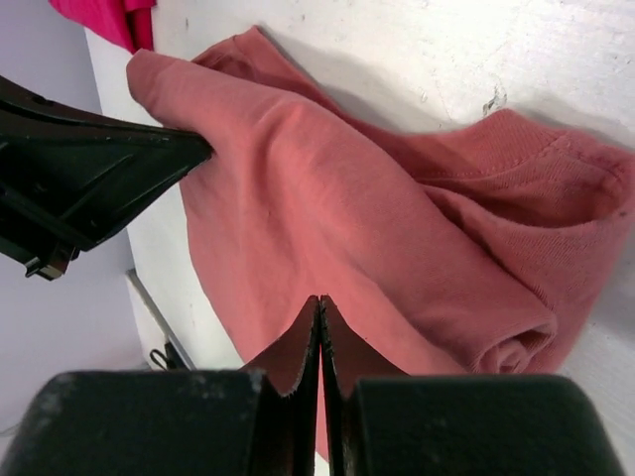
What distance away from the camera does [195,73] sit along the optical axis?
19.8 centimetres

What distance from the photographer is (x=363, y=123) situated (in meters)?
0.177

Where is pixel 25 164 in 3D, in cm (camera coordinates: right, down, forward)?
(-13.6, -3.6, 17.5)

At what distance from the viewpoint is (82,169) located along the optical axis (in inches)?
7.34

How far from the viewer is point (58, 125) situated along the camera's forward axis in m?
0.179

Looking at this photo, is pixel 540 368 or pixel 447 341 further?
pixel 540 368

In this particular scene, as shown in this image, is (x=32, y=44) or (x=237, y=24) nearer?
(x=237, y=24)

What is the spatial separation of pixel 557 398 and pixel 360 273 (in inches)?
4.60

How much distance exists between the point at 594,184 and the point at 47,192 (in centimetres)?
22.8

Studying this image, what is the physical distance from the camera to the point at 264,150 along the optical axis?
0.168 metres

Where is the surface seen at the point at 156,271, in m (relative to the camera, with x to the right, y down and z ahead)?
(-0.267, 0.043, 0.614)

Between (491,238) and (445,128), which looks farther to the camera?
(445,128)

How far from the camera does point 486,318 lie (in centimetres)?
11.2

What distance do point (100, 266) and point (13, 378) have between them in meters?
0.283

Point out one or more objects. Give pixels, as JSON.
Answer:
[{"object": "bright red t-shirt", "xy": [99, 15]}]

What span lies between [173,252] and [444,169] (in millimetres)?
426

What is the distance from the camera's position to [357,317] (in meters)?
0.171

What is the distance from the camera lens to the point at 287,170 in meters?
0.160
